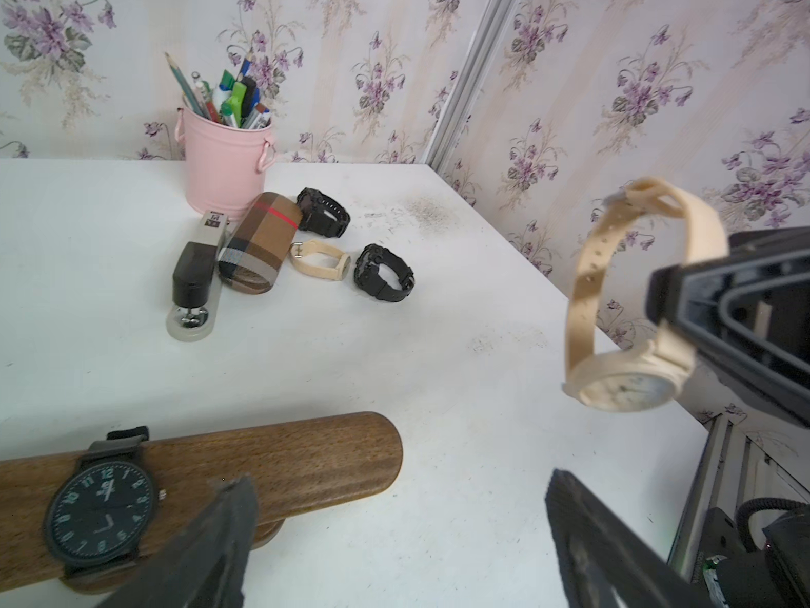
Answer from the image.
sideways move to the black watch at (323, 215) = left 10.8 cm
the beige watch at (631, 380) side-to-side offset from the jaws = right 7.2 cm
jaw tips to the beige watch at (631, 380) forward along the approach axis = 2.4 cm
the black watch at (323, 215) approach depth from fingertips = 39.4 cm
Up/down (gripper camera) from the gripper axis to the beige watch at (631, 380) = up
